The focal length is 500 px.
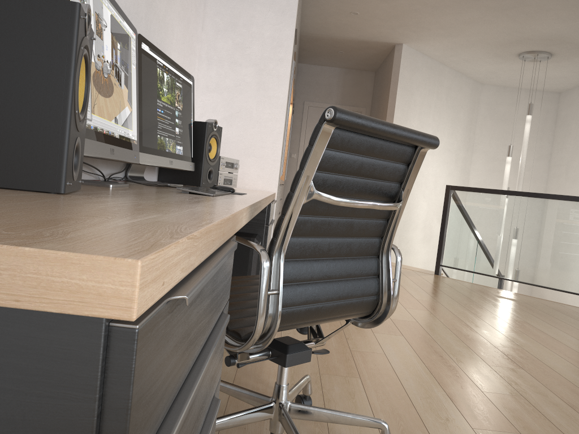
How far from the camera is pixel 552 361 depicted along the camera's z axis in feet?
9.14

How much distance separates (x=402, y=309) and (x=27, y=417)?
3.49 metres

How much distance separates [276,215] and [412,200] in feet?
10.0

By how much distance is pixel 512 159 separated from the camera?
7.87 metres

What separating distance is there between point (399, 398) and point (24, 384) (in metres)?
1.91

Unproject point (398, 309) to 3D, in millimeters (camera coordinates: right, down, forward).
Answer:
(796, 672, 3647)

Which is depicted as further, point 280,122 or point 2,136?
point 280,122

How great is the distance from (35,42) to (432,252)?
705 cm

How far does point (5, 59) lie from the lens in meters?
0.83

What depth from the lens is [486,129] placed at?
784 centimetres

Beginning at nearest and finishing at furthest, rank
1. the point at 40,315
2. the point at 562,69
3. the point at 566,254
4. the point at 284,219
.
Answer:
1. the point at 40,315
2. the point at 284,219
3. the point at 566,254
4. the point at 562,69

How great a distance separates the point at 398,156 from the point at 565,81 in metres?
7.01

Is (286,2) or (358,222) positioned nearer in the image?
(358,222)

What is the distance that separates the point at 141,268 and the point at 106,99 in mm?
1154

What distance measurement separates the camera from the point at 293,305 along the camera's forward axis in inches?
49.3

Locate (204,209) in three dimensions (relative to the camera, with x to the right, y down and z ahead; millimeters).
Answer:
(-152, -14, 904)

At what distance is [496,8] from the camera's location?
15.7ft

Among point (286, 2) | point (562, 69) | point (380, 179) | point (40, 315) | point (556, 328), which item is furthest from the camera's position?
point (562, 69)

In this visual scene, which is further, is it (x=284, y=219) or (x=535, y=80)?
(x=535, y=80)

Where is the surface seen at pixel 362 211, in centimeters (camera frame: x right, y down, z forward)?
(20, -2, 138)

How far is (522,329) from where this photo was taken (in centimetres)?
345

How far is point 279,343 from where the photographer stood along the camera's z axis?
4.76 ft

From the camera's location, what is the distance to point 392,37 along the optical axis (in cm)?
601
